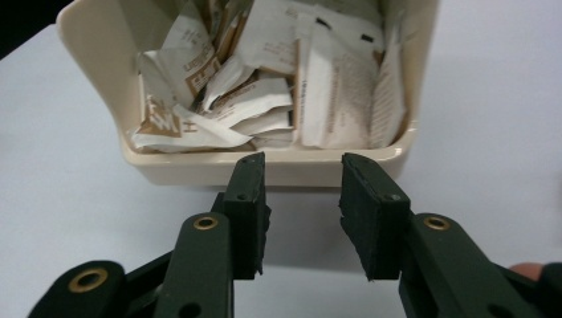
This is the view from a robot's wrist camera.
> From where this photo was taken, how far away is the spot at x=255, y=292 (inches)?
5.7
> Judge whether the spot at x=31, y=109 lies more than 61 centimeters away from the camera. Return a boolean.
False
